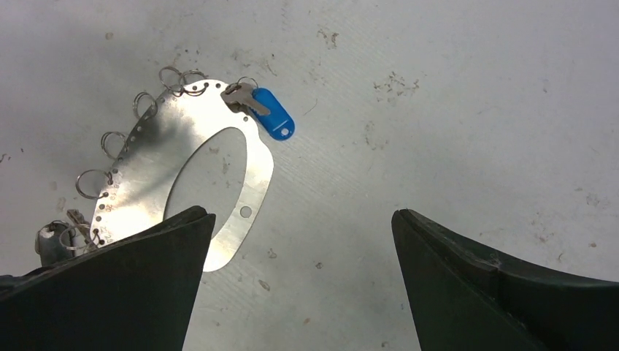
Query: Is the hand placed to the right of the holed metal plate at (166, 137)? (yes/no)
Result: Yes
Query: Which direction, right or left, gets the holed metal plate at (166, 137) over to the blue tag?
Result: Right
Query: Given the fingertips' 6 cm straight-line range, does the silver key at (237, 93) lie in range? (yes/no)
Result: No
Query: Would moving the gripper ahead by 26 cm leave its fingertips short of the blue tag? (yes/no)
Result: No
